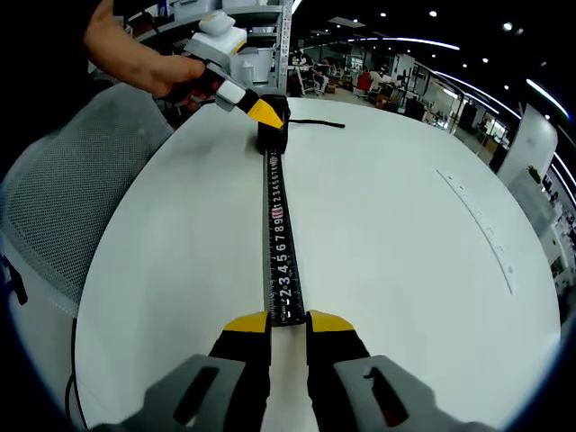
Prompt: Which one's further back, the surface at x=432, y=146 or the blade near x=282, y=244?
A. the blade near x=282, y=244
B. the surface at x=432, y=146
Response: B.

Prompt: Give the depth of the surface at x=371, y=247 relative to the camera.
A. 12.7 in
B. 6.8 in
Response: B.

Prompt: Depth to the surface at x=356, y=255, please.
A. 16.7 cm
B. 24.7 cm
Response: A.

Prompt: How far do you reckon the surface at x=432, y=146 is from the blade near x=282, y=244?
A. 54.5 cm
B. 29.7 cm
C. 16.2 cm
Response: A.

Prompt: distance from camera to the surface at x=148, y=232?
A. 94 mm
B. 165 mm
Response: B.

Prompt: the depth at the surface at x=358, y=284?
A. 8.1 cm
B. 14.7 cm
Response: B.

